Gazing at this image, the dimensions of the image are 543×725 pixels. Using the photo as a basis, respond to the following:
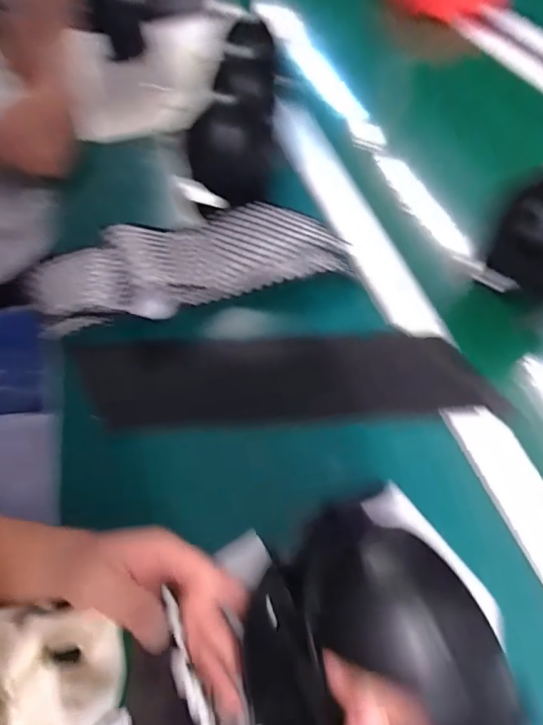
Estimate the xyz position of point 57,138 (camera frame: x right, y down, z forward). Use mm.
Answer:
(-298, -312, 646)

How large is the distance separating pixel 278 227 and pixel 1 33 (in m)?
0.80

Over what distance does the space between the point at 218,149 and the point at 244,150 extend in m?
0.03

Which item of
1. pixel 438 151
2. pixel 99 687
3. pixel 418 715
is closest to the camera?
pixel 418 715

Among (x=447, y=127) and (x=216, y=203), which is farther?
(x=447, y=127)

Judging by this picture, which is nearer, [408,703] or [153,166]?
[408,703]

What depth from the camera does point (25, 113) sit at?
605mm

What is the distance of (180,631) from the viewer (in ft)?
0.71

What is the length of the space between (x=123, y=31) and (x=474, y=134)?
3.485 feet

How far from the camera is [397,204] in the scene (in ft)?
3.07

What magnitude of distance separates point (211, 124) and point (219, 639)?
19.61 inches

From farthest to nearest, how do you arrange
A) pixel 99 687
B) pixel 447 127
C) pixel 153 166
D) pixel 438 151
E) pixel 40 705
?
pixel 438 151
pixel 447 127
pixel 153 166
pixel 99 687
pixel 40 705

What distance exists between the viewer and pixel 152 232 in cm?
50.9

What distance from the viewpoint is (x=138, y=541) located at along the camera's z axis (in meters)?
0.25

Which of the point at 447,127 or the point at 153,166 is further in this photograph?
the point at 447,127

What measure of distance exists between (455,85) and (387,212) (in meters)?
0.61

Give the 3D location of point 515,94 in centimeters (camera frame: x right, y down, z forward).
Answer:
(63.1, -69.2, 119.6)

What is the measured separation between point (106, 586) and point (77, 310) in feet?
1.05

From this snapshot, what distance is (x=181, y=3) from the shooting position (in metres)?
0.98

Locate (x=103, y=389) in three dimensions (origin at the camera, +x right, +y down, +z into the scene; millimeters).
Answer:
(-202, 32, 556)

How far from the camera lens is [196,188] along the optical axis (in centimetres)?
57.7

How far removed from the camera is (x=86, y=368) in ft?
1.75

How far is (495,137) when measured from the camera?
1.40 meters
